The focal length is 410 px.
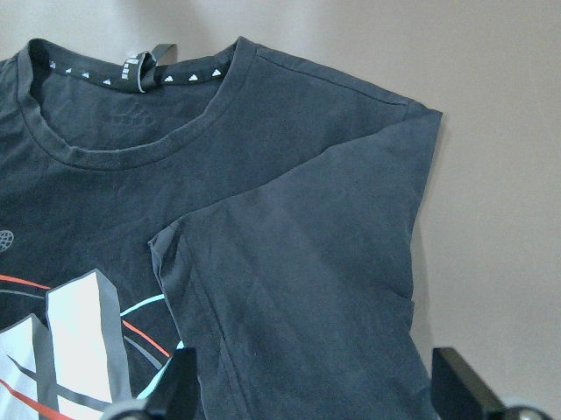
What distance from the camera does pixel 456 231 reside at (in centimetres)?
25.4

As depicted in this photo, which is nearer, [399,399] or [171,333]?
[399,399]

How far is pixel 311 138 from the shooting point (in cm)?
28.6

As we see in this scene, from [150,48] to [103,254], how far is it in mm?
182

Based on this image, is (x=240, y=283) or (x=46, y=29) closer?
(x=240, y=283)

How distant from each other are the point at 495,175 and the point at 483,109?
4.9 centimetres

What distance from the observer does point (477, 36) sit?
0.297 meters

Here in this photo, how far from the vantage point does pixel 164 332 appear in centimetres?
25.4

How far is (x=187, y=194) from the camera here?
285 millimetres

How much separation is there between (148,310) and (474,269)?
0.670 feet

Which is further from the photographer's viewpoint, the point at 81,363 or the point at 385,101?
the point at 385,101

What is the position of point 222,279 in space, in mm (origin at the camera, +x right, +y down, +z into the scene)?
(-37, 45, 256)

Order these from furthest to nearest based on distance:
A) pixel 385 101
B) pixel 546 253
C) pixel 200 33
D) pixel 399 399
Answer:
pixel 200 33
pixel 385 101
pixel 546 253
pixel 399 399

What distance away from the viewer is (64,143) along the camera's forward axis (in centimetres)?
31.2

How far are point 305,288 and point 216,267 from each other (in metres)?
0.059

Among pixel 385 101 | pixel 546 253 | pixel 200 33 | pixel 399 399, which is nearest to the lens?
pixel 399 399

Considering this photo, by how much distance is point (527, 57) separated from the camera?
0.285 m

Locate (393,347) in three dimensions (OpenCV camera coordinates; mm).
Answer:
(62, 77, 225)

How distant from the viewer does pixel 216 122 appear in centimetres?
30.1

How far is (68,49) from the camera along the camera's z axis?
36.0 cm

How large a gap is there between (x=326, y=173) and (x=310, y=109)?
0.056m

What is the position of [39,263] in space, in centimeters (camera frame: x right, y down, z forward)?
(-16.9, 3.9, 28.3)

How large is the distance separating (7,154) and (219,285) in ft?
0.684
